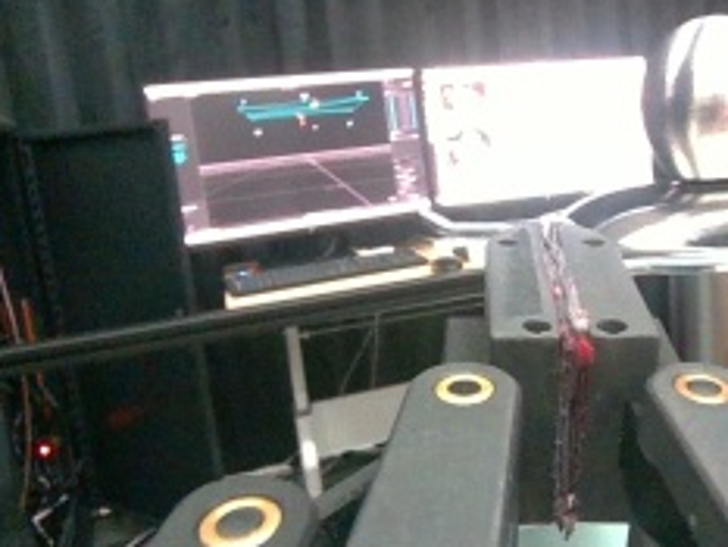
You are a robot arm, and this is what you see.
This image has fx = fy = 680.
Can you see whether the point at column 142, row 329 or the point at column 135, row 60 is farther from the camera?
the point at column 135, row 60

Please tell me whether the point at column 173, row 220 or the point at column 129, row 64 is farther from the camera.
the point at column 129, row 64

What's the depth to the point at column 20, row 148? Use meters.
1.70 meters

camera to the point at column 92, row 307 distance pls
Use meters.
1.72 meters

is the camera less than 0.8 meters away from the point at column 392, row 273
nope

